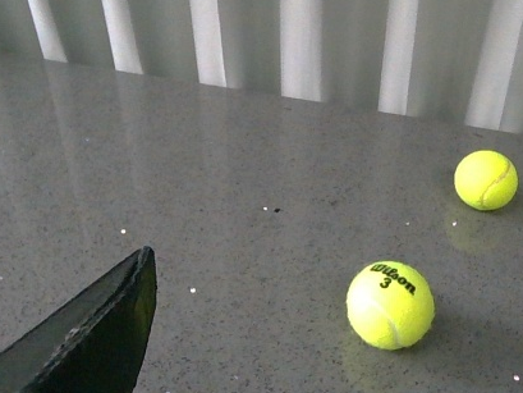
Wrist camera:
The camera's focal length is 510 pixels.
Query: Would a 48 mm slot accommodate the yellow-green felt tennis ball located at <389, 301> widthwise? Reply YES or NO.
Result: NO
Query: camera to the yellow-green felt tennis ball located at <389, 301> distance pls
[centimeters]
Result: 37.8 cm
